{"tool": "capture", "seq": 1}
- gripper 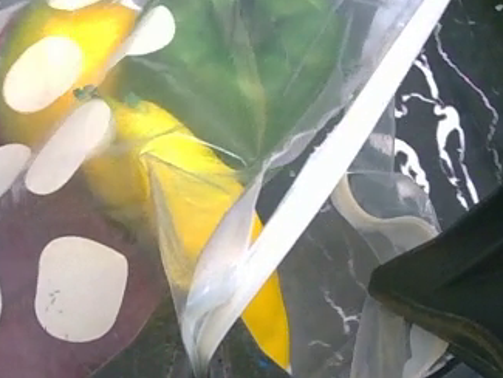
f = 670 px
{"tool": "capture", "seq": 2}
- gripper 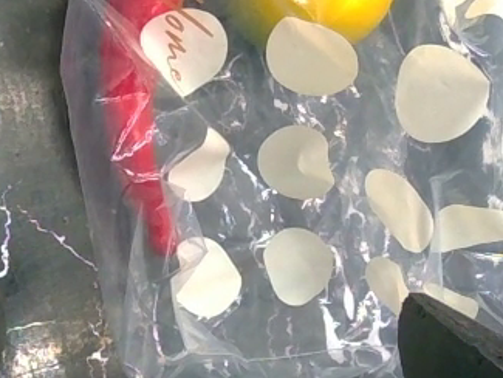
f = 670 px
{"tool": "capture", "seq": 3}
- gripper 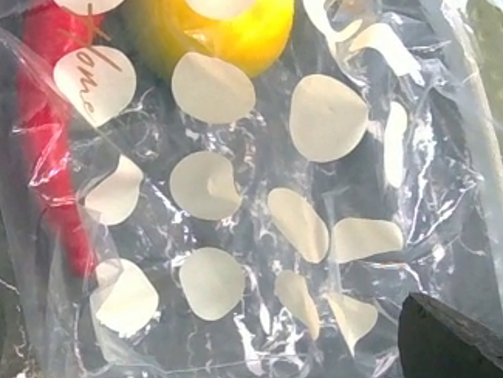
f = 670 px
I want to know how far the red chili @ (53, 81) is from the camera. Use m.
around 0.211 meters
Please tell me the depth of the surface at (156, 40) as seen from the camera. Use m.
around 0.223 meters
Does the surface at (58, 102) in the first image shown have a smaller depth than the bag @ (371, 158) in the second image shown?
yes
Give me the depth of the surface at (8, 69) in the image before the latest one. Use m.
around 0.214 meters
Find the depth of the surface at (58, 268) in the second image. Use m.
around 0.217 meters
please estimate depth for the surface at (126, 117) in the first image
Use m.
around 0.157 meters
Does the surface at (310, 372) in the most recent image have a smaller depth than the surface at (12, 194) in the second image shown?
no
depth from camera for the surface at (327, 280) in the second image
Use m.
around 0.251 meters
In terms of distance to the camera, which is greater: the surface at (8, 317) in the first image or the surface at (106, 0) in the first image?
the surface at (106, 0) in the first image
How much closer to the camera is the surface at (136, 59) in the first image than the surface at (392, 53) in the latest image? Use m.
0.075 meters
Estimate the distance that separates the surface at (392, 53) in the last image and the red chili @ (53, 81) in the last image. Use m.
around 0.116 meters
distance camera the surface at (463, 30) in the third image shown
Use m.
around 0.270 meters
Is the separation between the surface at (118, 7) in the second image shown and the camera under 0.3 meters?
yes
